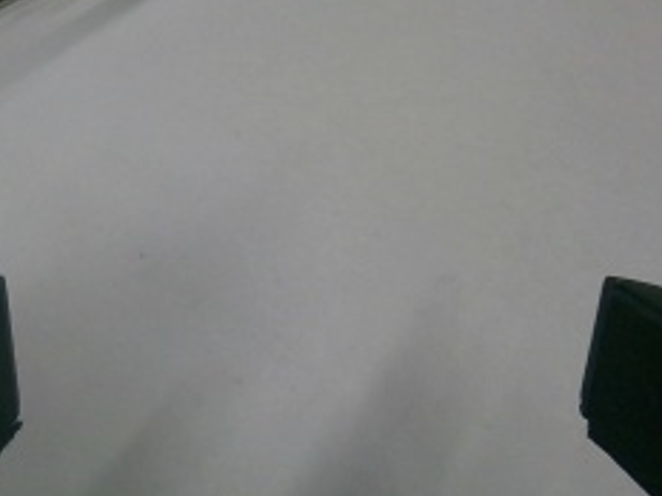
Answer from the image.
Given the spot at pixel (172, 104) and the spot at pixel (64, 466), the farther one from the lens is the spot at pixel (172, 104).
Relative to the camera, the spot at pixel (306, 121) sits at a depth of 19.3 centimetres.
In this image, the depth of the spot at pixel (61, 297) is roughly 13.8 centimetres.
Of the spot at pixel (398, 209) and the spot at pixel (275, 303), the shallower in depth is the spot at pixel (275, 303).
